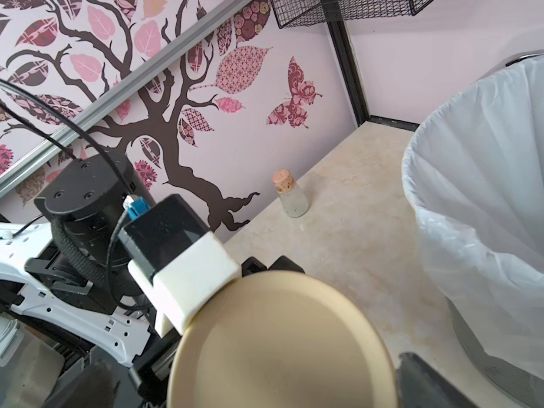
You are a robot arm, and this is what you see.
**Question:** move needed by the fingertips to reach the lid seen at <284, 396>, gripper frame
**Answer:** Right: 0.9 cm, down: 0.8 cm, back: 0.1 cm

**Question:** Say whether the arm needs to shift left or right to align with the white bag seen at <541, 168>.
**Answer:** Right

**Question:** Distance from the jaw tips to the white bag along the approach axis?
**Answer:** 26.0 cm

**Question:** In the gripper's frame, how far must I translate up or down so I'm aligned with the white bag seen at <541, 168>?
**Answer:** Down: 2.4 cm

